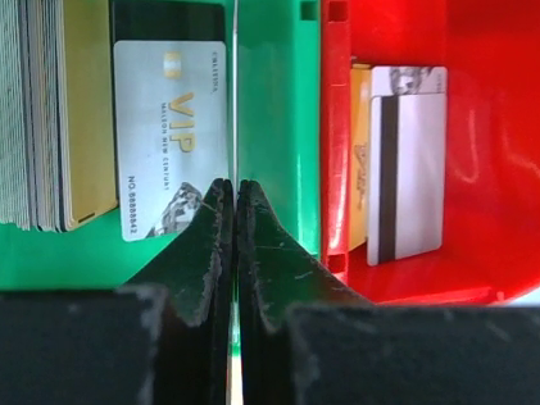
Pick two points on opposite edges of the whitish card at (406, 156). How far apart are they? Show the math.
Actual size: about 8.6 cm
Endpoints: (404, 256), (408, 95)
Apparent size = sqrt((408 - 404)^2 + (256 - 95)^2) = 161 px
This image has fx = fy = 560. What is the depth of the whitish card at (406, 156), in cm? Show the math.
Distance from the camera = focal length * actual size / apparent size = 560 * 8.6 / 161 = 29.9 cm
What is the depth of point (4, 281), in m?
0.21
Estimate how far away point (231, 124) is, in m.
0.26
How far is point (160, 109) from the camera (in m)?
0.24
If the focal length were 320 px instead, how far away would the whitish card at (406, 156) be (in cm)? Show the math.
Distance from the camera = focal length * actual size / apparent size = 320 * 8.6 / 161 = 17.1 cm
